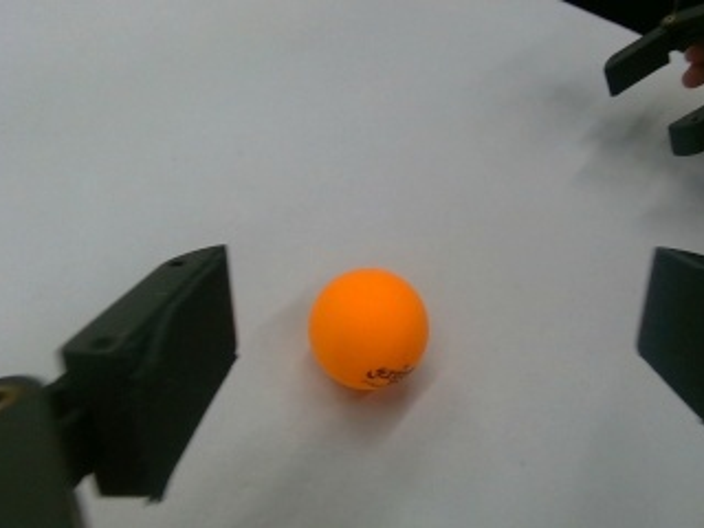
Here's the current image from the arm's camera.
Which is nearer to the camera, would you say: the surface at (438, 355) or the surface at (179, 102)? surface at (438, 355)
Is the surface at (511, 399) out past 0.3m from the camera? Nope.
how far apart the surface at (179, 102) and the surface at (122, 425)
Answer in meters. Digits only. 0.231
